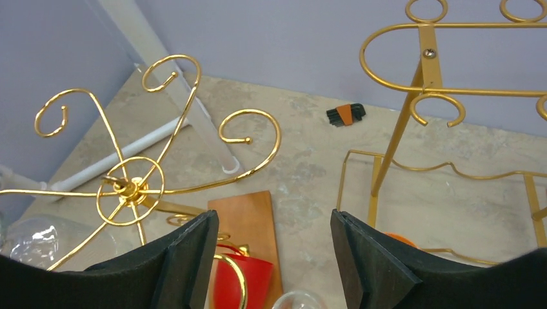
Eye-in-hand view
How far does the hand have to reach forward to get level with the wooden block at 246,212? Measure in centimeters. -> 19.8 cm from the fingertips.
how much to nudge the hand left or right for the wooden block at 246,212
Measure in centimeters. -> Estimate: 5.7 cm left.
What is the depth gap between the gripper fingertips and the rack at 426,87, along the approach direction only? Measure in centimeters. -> The rack at 426,87 is 9.2 cm ahead.
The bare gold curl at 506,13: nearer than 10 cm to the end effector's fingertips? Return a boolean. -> false
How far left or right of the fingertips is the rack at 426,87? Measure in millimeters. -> Estimate: 109 mm right.
